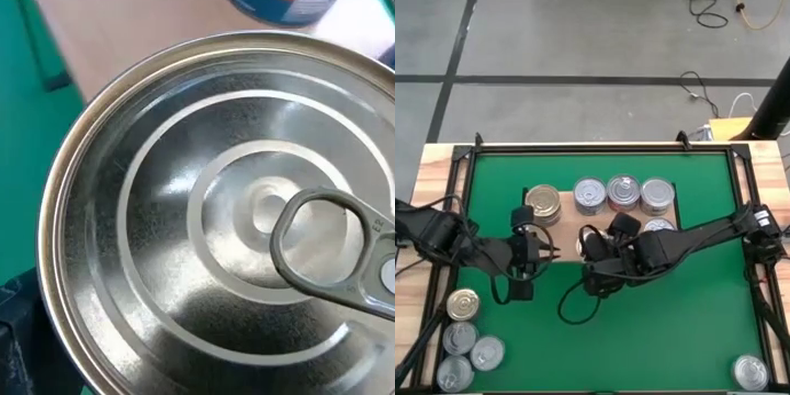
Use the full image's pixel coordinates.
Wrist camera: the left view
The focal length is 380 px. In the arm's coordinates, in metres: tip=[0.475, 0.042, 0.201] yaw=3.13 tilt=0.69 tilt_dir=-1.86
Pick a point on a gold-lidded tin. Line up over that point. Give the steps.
Gold-lidded tin: pixel (271, 222)
Going straight down, the gripper lands at: (260, 252)
Error right in the picture: about -0.006 m (as if seen from straight overhead; perspective puts the point's pixel right of the landing spot)
Error up in the picture: about 0.003 m
Picture right, in the arm's axes = (cos(yaw), sin(yaw)) = (cos(3.13), sin(3.13)) = (-1.000, 0.012)
Picture up, in the arm's axes = (-sin(yaw), cos(yaw)) = (-0.012, -1.000)
Move = error right * picture right + error up * picture up = -0.006 * (-1.000, 0.012) + 0.003 * (-0.012, -1.000) = (0.006, -0.003) m
Target = tip + move = (0.475, 0.042) + (0.006, -0.003) = (0.481, 0.039) m
Distance to move = sqrt(0.006^2 + (-0.003)^2) = 0.007 m
Lined up to begin with (within 0.02 m)? 0.007 < 0.02, so yes
